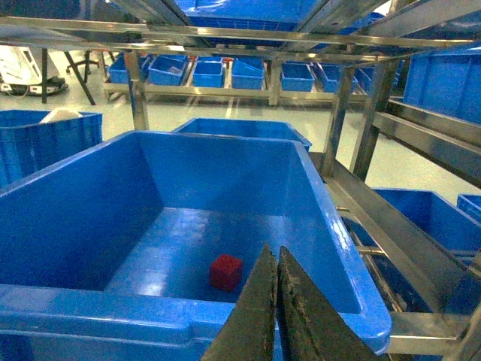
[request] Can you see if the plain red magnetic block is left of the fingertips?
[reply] yep
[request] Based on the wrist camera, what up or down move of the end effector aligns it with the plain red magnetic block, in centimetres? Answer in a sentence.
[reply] In the gripper's frame, the plain red magnetic block sits relative to its pointing line, up or down, at 24.3 centimetres down.
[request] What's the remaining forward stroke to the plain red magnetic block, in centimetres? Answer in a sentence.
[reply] Along where the gripper points, the separation between its tips and the plain red magnetic block is 23.2 centimetres.
